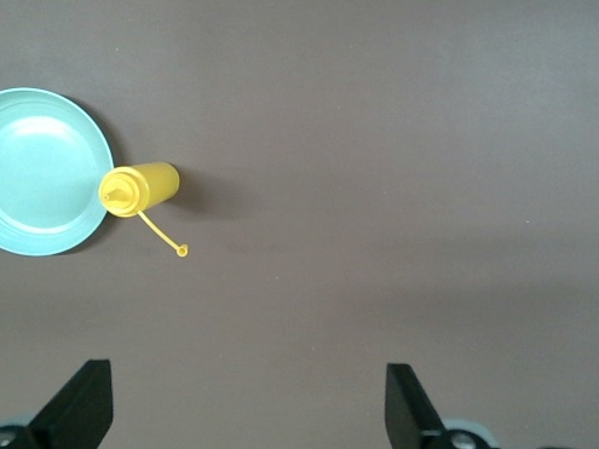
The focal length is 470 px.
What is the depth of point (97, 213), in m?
0.561
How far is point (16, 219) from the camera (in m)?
0.573
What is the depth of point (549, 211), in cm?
57.8
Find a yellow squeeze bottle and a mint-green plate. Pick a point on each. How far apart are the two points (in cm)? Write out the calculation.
Yellow squeeze bottle: pixel (131, 189), depth ≈ 42.5 cm
Mint-green plate: pixel (29, 157), depth ≈ 56.3 cm
Offset in the image plane ≈ 17.4 cm
Depth offset = 56.3 - 42.5 = 13.8 cm
Total distance = √(offset in the image plane² + depth offset²) = √(17.4² + 13.8²) = 22.2 cm
